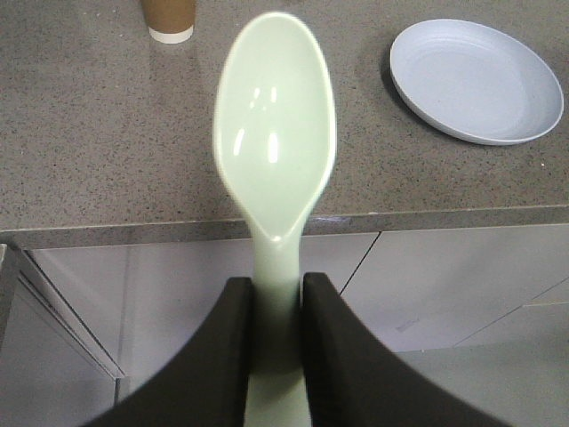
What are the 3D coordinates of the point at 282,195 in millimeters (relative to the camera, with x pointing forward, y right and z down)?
(119, 2, 1)

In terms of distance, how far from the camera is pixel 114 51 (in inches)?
22.09

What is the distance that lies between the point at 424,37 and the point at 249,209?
58.6 centimetres

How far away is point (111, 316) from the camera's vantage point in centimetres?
65.2

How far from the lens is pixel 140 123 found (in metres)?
0.50

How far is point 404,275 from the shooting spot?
25.77 inches

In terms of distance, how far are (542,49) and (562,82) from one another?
70 millimetres

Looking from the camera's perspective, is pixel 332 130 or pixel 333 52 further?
pixel 333 52

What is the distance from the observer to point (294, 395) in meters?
0.12

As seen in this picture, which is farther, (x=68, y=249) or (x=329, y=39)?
(x=329, y=39)

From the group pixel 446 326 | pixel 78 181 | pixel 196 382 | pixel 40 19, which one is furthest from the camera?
pixel 446 326

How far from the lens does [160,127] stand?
1.642ft

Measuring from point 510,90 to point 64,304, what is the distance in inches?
26.27

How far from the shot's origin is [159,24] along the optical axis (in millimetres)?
556

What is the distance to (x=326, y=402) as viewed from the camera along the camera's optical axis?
0.08 m

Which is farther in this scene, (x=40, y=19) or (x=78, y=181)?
(x=40, y=19)

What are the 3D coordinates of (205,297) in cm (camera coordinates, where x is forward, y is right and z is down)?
(63.2, -9.9, 15.1)

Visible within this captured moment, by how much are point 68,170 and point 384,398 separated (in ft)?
1.50

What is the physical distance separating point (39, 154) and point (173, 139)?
138 mm

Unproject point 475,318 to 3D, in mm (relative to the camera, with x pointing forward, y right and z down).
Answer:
(909, 413, 258)

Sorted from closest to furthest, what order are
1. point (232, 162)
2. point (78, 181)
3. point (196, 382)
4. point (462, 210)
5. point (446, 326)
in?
point (196, 382) → point (232, 162) → point (78, 181) → point (462, 210) → point (446, 326)

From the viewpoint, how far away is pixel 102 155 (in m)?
0.47

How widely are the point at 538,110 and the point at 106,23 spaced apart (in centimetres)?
57.4
